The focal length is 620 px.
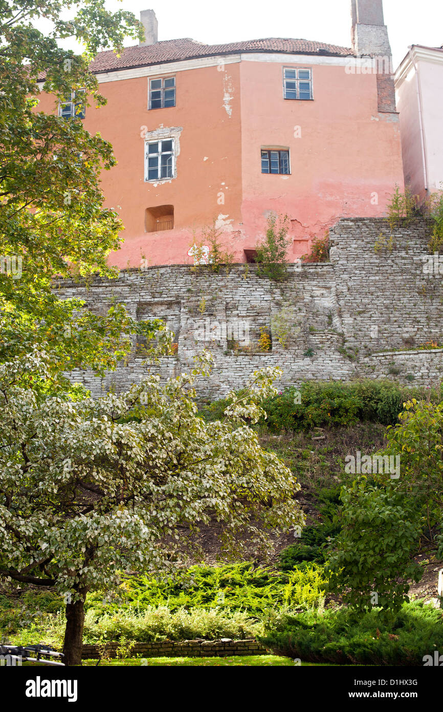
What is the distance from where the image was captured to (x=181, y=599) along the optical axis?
11062 millimetres

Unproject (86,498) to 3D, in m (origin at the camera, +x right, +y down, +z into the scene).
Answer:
(-2.88, 3.03, 13.28)

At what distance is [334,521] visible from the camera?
7695 mm

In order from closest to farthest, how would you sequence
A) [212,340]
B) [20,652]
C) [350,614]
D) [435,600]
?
[20,652], [350,614], [435,600], [212,340]

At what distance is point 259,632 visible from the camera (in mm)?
9773

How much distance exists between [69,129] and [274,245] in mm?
10157

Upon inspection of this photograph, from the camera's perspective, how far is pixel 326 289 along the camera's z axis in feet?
67.4

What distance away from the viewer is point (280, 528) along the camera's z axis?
13.5m

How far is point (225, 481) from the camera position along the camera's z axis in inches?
346

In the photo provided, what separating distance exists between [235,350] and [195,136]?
9445mm

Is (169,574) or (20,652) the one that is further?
(169,574)

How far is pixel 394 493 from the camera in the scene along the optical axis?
7.57 metres

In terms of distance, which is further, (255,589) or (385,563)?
(255,589)

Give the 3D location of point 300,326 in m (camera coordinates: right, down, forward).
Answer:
(2.48, -0.92, 19.62)

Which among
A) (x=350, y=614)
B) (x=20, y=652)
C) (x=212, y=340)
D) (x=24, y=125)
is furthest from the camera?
(x=212, y=340)

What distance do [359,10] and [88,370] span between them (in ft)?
60.4

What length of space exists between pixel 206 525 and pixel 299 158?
48.3ft

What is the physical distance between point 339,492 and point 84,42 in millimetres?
10824

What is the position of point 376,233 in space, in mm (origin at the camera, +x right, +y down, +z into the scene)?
(5317, -4179, 21391)

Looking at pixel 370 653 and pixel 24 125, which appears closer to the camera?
pixel 370 653

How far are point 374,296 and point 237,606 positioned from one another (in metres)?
12.3

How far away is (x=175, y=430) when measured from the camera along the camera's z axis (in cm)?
895

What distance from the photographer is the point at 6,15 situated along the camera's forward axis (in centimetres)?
1174
